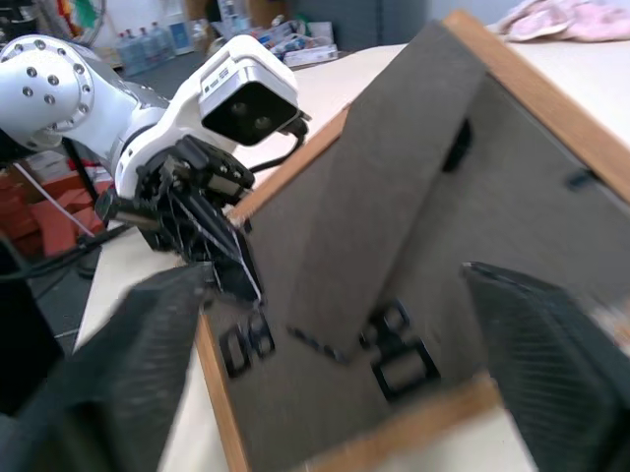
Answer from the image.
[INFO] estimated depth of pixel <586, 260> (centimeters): 10
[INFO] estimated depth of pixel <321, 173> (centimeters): 16
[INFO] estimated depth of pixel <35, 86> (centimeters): 23
